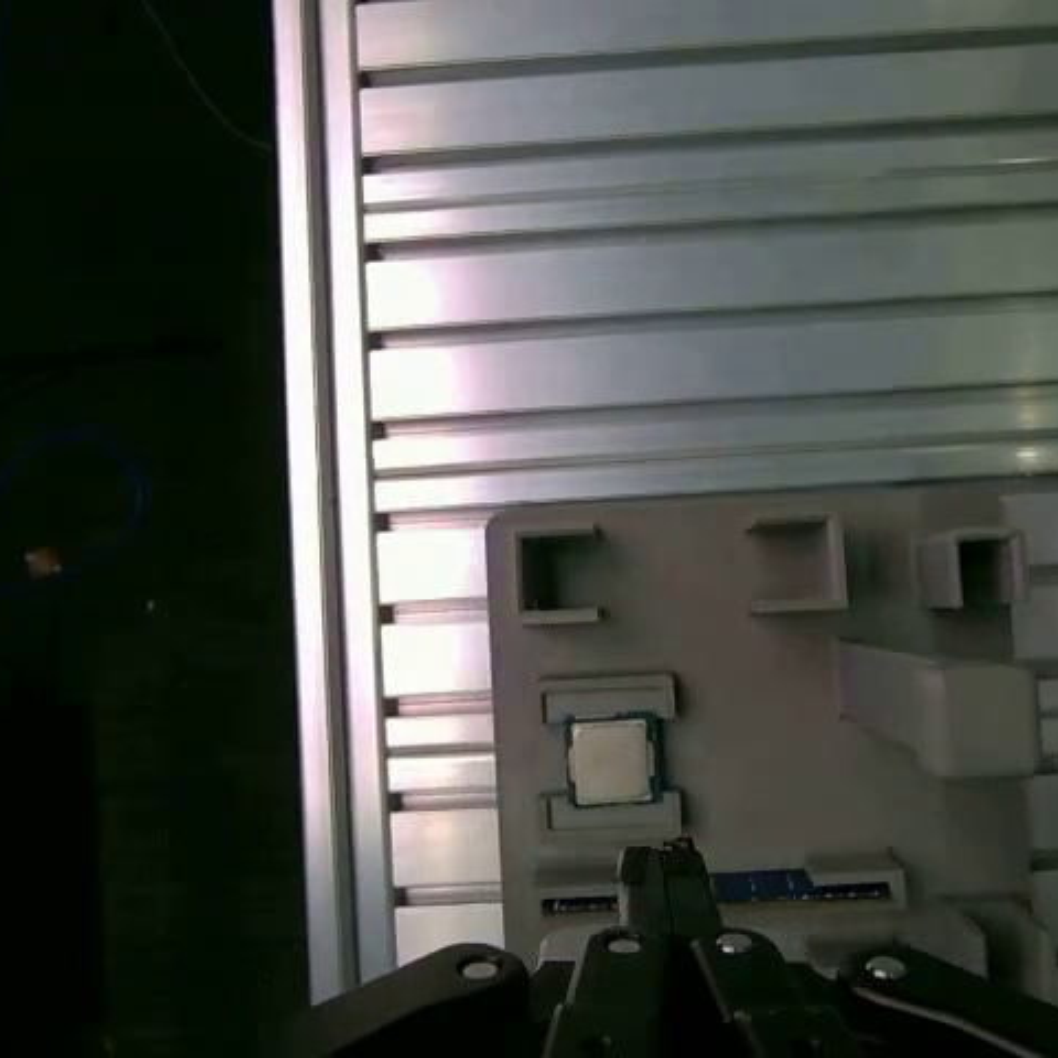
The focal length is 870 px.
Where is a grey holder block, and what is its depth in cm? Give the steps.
Pixel: (966, 715)
Edge pixels: (928, 771), (944, 659)
Apparent span = sqrt((944 - 928)**2 + (771 - 659)**2) = 113 px
Physical span ~ 3.0 cm
Distance = focal length * physical span / apparent span = 870 * 3.0 / 113 = 23.1 cm
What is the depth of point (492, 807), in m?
0.370
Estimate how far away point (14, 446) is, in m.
1.259
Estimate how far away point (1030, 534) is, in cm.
37.3
